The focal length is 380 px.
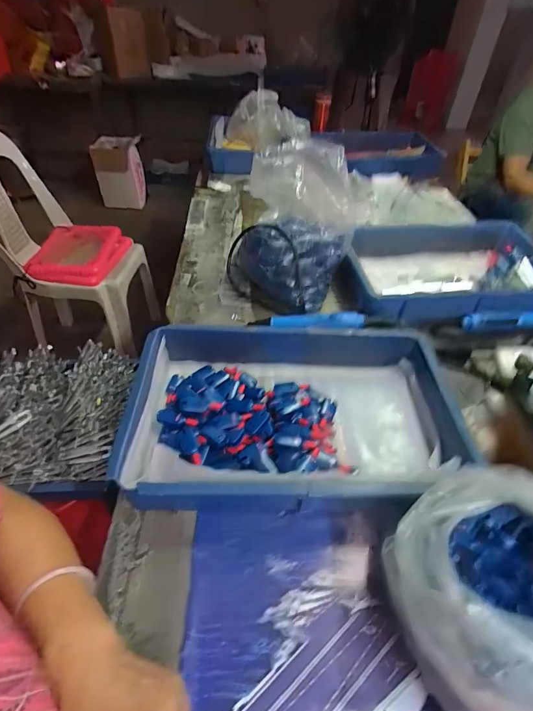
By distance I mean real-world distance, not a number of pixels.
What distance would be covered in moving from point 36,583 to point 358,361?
50.9 cm

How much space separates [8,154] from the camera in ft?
4.249

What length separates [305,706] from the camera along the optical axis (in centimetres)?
31.5

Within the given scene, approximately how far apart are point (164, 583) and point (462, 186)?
2166mm

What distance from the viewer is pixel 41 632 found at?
0.271 metres

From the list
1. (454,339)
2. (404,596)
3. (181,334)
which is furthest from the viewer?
(454,339)

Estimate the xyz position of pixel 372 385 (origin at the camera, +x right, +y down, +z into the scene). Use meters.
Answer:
(0.171, 0.050, 0.606)

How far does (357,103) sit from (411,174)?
4.315 ft

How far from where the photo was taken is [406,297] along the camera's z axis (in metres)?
0.673

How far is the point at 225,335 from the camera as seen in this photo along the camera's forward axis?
1.961 feet

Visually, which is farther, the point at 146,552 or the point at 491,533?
the point at 146,552

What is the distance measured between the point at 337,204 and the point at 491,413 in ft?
1.698

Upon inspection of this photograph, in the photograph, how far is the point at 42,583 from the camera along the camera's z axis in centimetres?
30.9

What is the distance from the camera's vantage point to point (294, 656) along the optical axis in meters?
0.341

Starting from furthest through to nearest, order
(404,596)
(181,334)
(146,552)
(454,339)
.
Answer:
(454,339)
(181,334)
(146,552)
(404,596)

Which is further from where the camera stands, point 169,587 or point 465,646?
point 169,587

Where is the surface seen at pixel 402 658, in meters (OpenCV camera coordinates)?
(0.134, 0.298, 0.345)

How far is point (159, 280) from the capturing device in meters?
1.577

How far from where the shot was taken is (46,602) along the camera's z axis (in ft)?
0.964

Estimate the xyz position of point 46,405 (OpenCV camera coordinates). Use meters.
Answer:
(-0.386, 0.091, 0.654)

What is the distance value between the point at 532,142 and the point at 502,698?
206.1cm

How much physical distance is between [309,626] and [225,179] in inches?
51.14

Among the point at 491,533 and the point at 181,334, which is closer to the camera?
the point at 491,533
